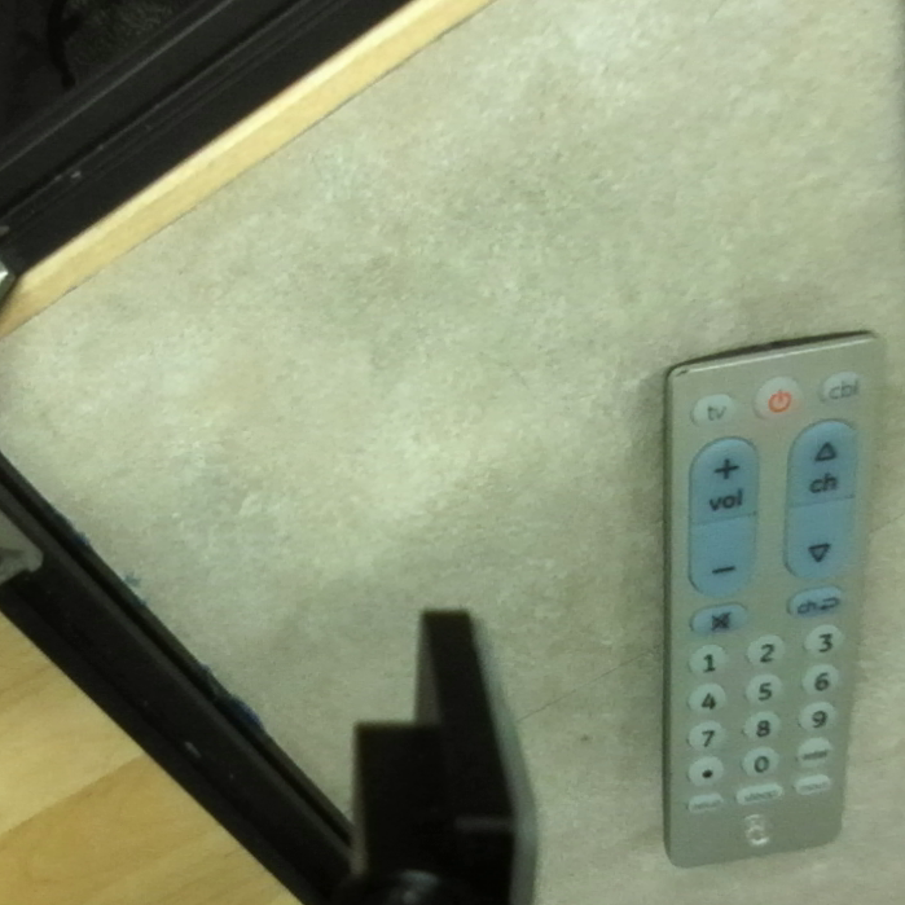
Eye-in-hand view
Operator: How far is the remote control from me, looking through this camera?
[A] 13.3 in [B] 27.3 in
Robot: A
Operator: To grasp the remote control, what opening width is needed?
[A] 1.2 in [B] 0.5 in [C] 0.8 in [D] 1.9 in
Robot: D
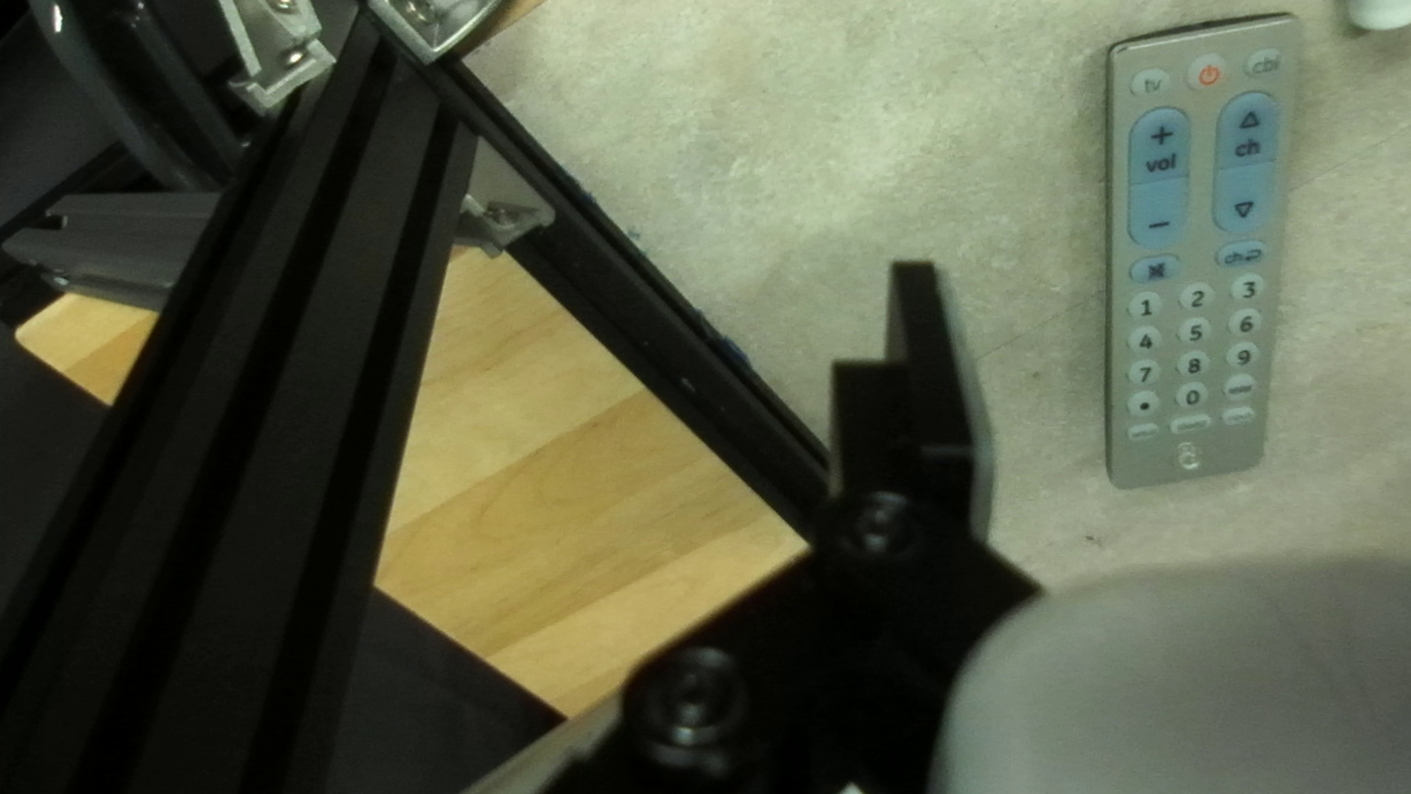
Operator: How far is the grey remote from me, looking through this camera?
[A] 4.8 in [B] 8.0 in [C] 22.0 in [D] 13.2 in
Robot: D
Operator: To grasp the grey remote, what opening width is needed?
[A] 1.9 in [B] 1.0 in
Robot: A
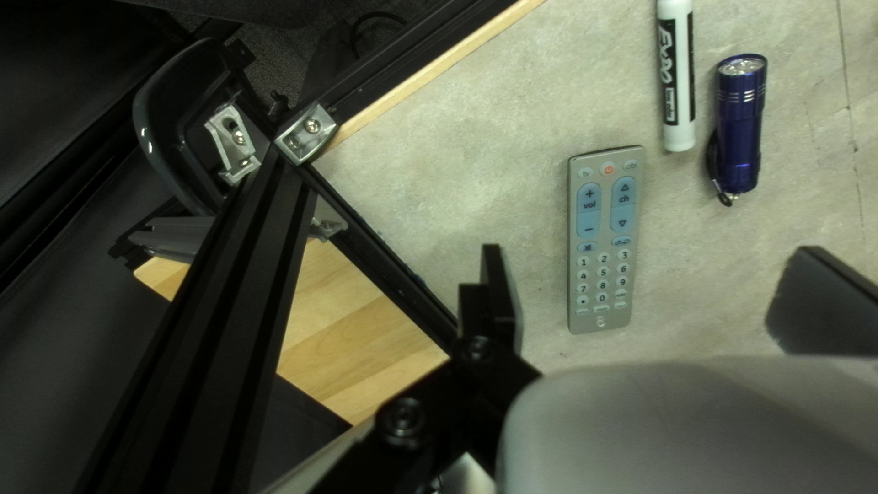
Operator: How far is the remote from me, looking through this camera?
[A] 6.0 in [B] 13.2 in
Robot: B
Operator: To grasp the remote, what opening width is needed?
[A] 4.7 in [B] 1.2 in [C] 1.9 in [D] 3.0 in
Robot: C
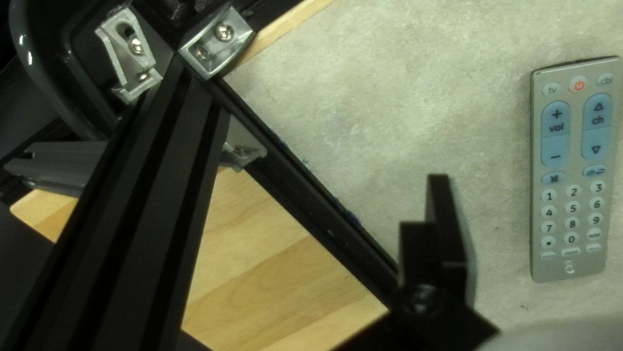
Operator: How far is the grey remote from me, looking through this camera?
[A] 13.2 in [B] 22.4 in
Robot: A
